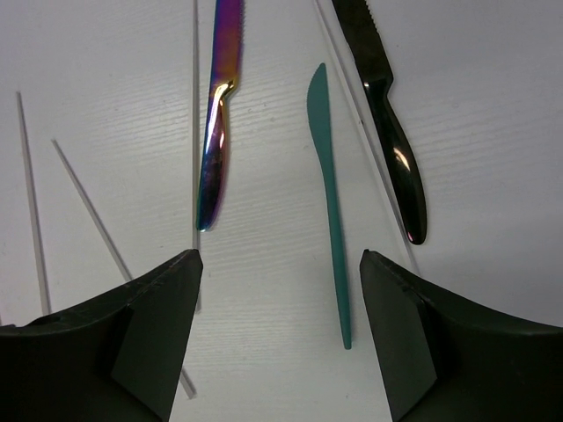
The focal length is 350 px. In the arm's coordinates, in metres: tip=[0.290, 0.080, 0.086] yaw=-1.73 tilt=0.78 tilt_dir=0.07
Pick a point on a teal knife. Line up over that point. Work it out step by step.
Teal knife: pixel (332, 202)
Where the gripper would land: (308, 227)
Gap right in the picture ≈ 0.017 m
Gap up in the picture ≈ 0.017 m
Picture right, in the arm's axes = (cos(yaw), sin(yaw)) = (cos(-1.73), sin(-1.73)) = (-0.159, -0.987)
Picture up, in the arm's axes = (-sin(yaw), cos(yaw)) = (0.987, -0.159)
Move = gap right × picture right + gap up × picture up = 0.017 × (-0.159, -0.987) + 0.017 × (0.987, -0.159) = (0.014, -0.019) m
New position = tip + move = (0.290, 0.080) + (0.014, -0.019) = (0.304, 0.061) m
Length of the move = √(0.014² + (-0.019)²) = 0.024 m
Already lined up (within 0.02 m)? 0.024 ≥ 0.02, so no
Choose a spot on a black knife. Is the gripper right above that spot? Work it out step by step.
Black knife: pixel (391, 132)
Where the gripper would land: (308, 227)
Gap right in the picture ≈ 0.052 m
Gap up in the picture ≈ 0.061 m
Picture right, in the arm's axes = (cos(yaw), sin(yaw)) = (cos(-1.73), sin(-1.73)) = (-0.159, -0.987)
Picture up, in the arm's axes = (-sin(yaw), cos(yaw)) = (0.987, -0.159)
Move = gap right × picture right + gap up × picture up = 0.052 × (-0.159, -0.987) + 0.061 × (0.987, -0.159) = (0.052, -0.061) m
New position = tip + move = (0.290, 0.080) + (0.052, -0.061) = (0.342, 0.019) m
Length of the move = √(0.052² + (-0.061)²) = 0.080 m
Lined up (within 0.02 m)? 0.080 ≥ 0.02, so no
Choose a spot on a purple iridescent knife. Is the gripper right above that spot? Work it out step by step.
Purple iridescent knife: pixel (220, 114)
Where the gripper would land: (308, 227)
Gap right in the picture ≈ -0.060 m
Gap up in the picture ≈ 0.076 m
Picture right, in the arm's axes = (cos(yaw), sin(yaw)) = (cos(-1.73), sin(-1.73)) = (-0.159, -0.987)
Picture up, in the arm's axes = (-sin(yaw), cos(yaw)) = (0.987, -0.159)
Move = gap right × picture right + gap up × picture up = -0.060 × (-0.159, -0.987) + 0.076 × (0.987, -0.159) = (0.085, 0.047) m
New position = tip + move = (0.290, 0.080) + (0.085, 0.047) = (0.375, 0.127) m
Length of the move = √(0.085² + 0.047²) = 0.097 m
Lined up (within 0.02 m)? 0.097 ≥ 0.02, so no
